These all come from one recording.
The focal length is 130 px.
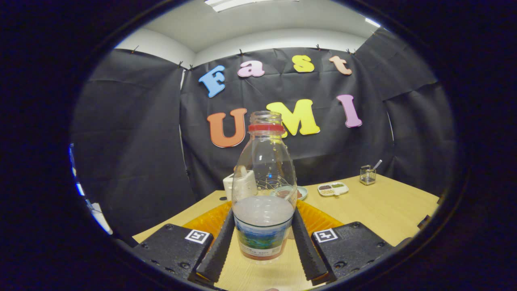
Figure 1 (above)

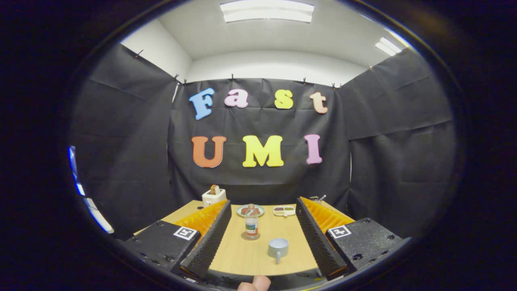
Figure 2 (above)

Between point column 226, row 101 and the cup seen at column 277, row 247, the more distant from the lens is point column 226, row 101.
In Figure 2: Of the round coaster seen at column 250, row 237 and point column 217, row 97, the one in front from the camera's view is the round coaster seen at column 250, row 237.
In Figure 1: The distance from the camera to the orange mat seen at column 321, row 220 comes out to 8.9cm.
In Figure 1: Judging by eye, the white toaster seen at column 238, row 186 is 10.3cm from the camera.
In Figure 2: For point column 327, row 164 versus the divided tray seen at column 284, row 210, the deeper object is point column 327, row 164.
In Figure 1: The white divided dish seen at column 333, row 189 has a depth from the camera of 59.9cm.
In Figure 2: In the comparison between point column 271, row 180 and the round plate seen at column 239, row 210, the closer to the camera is the round plate seen at column 239, row 210.
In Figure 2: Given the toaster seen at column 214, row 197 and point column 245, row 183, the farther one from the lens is point column 245, row 183.
